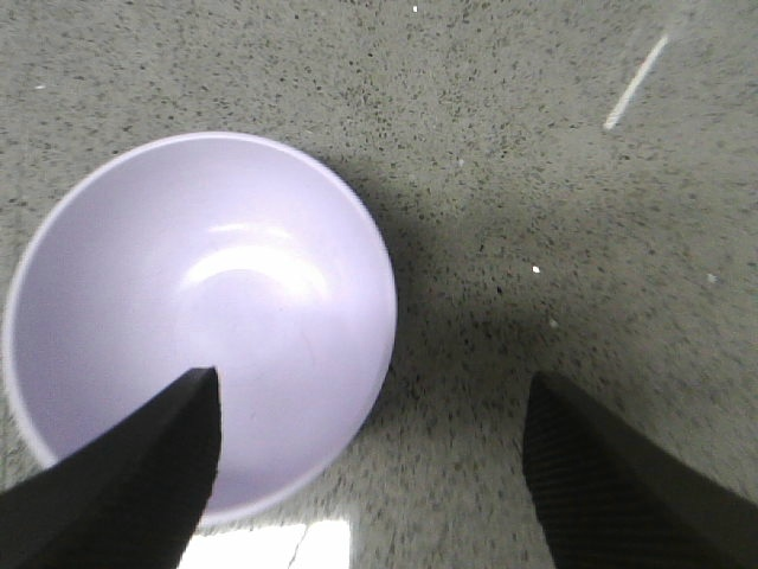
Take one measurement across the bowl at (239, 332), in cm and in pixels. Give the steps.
Actual size ≈ 13.4 cm
Edges: (25, 253), (380, 385)
Size in the image = sqrt((380 - 25)^2 + (385 - 253)^2) = 379 px
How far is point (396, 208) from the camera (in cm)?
27.5
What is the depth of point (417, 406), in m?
0.253
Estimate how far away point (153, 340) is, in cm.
24.6
